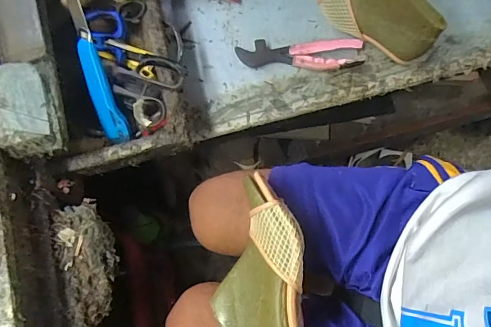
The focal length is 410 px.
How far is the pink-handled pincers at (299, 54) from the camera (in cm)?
64.6
